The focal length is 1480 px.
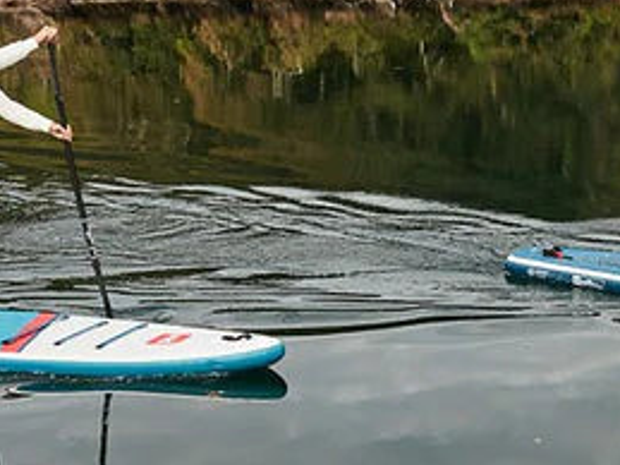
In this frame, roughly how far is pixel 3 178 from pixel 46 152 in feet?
6.71

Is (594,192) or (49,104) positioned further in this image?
(49,104)

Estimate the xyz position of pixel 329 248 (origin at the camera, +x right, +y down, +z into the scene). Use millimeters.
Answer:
(168, 136, 12833)

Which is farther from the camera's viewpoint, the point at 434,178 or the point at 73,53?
the point at 73,53

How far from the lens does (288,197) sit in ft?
50.6

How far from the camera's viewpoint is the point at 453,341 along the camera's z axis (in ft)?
31.7

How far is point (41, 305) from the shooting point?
36.2ft

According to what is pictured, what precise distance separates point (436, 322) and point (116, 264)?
3.43 meters

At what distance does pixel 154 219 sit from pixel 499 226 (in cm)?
339

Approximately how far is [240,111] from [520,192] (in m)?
8.20

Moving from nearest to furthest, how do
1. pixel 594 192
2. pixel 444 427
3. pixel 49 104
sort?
pixel 444 427, pixel 594 192, pixel 49 104

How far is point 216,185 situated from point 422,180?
7.47ft

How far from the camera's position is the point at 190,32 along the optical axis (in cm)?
4293

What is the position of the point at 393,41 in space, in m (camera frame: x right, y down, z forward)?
(2.04, -4.61, 36.02)

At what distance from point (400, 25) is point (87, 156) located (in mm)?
23993

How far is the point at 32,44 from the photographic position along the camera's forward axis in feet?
29.1

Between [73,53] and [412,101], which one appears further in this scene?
[73,53]

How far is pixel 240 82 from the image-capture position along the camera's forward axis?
27.5 meters

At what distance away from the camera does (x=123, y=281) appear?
38.8 ft

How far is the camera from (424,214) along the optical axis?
563 inches

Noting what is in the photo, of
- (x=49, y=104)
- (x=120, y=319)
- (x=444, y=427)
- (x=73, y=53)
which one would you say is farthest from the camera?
(x=73, y=53)

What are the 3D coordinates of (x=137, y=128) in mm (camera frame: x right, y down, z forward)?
(-2495, -1508, 21826)

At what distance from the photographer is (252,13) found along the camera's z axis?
51.0 m
